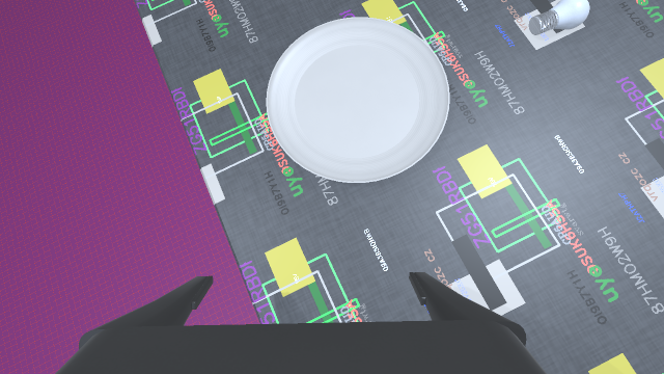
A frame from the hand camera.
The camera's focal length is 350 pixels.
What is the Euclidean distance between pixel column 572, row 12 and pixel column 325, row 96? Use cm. 18.8
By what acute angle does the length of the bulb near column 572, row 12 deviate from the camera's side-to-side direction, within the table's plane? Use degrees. 21
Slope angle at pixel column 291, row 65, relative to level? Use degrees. 18
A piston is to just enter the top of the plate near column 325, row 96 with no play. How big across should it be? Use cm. 13.4
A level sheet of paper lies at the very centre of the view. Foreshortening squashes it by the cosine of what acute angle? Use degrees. 15
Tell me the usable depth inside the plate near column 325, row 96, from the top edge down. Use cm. 0.7
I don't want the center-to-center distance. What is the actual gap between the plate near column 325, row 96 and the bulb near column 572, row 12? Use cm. 7.5
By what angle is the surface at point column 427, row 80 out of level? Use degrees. 17
